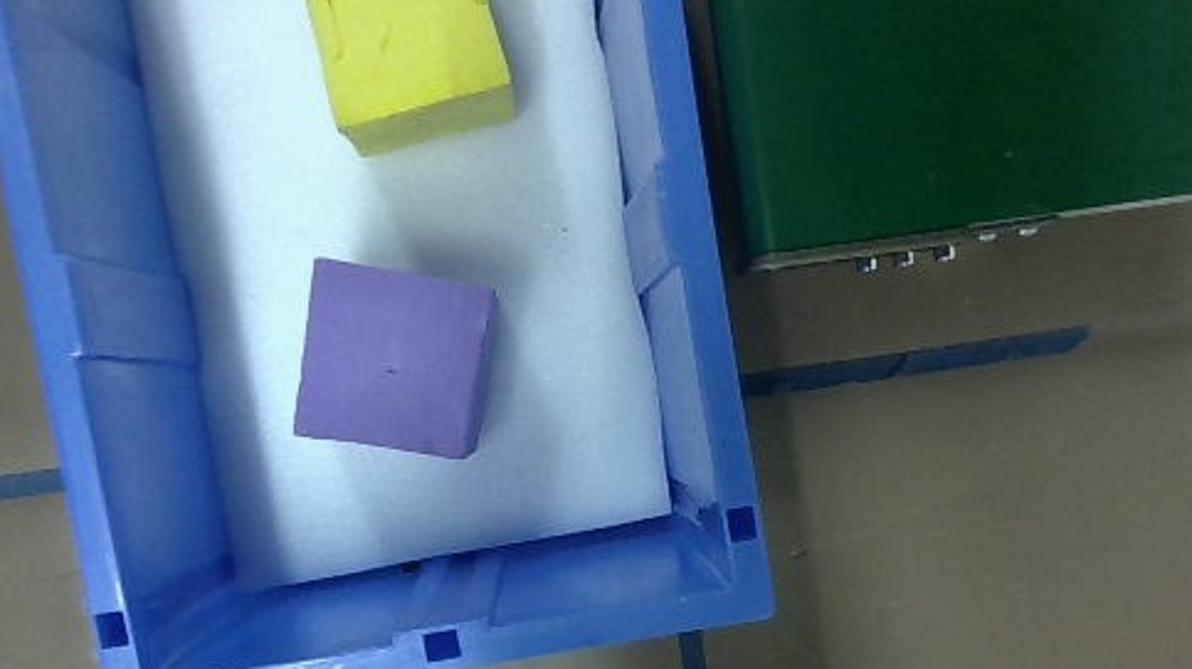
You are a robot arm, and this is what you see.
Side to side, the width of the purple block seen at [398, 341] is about 0.059 meters.
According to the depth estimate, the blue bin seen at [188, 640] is 0.370 meters from the camera.
